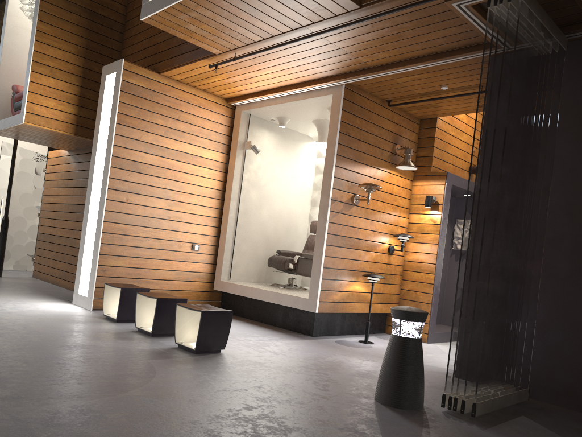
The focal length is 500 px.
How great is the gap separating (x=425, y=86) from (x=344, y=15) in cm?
182

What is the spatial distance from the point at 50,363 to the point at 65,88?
459 centimetres

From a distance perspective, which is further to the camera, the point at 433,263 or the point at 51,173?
the point at 51,173

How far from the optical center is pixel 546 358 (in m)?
4.20

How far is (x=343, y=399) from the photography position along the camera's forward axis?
3.55 meters

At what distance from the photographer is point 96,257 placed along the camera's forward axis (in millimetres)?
6104

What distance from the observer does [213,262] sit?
287 inches

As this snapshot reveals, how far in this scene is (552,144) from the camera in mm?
4069

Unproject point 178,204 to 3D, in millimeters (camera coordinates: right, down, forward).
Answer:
(-1527, -529, 6815)

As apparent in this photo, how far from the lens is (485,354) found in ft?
11.3

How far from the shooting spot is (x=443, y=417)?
340 centimetres

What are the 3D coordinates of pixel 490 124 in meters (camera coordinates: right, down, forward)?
(1.41, -0.84, 3.55)

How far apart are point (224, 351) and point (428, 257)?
3.40 metres

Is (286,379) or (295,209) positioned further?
(295,209)

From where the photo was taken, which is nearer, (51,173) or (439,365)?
(439,365)

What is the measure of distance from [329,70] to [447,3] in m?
1.98

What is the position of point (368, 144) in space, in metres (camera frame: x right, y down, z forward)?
(0.98, -1.24, 6.34)

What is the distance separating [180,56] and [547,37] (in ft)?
13.4

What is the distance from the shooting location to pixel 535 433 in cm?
328

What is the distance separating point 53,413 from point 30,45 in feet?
18.6

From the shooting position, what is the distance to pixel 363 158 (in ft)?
20.6

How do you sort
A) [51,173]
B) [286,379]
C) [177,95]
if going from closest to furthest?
[286,379], [177,95], [51,173]

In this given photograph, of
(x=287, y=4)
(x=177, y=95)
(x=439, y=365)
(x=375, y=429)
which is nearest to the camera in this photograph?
(x=375, y=429)
